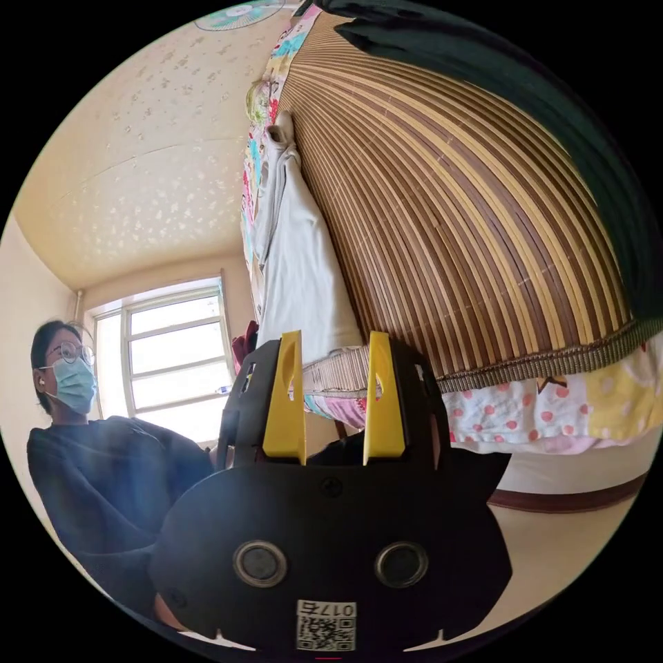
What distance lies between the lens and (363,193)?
6.00 inches

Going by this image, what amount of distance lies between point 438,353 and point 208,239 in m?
2.375

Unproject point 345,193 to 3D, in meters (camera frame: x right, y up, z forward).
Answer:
(0.014, 0.160, 0.177)

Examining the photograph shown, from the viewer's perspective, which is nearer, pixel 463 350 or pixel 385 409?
pixel 385 409

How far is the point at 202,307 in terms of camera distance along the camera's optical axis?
2.045m

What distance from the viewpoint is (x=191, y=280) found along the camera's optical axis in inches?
73.13

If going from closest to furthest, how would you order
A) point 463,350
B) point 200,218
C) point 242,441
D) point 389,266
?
1. point 242,441
2. point 463,350
3. point 389,266
4. point 200,218

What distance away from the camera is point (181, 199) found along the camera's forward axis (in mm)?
1074

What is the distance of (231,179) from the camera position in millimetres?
1118

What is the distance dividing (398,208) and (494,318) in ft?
0.348

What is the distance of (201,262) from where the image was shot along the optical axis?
1.913 meters

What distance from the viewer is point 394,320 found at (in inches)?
6.00

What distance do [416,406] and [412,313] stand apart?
82mm

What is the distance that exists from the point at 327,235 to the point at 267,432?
8.74 inches

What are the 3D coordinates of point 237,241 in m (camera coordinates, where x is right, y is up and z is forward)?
(-1.080, 1.109, 1.884)

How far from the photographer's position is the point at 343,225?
193mm

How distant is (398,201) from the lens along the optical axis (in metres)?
0.122

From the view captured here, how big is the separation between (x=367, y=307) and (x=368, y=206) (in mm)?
96

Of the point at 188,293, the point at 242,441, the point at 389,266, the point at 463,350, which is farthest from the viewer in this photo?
the point at 188,293

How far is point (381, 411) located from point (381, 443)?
14 mm

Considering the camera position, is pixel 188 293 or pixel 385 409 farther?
pixel 188 293

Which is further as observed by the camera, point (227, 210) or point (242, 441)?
point (227, 210)

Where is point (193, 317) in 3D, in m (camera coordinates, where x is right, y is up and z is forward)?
(-1.697, 0.262, 1.994)
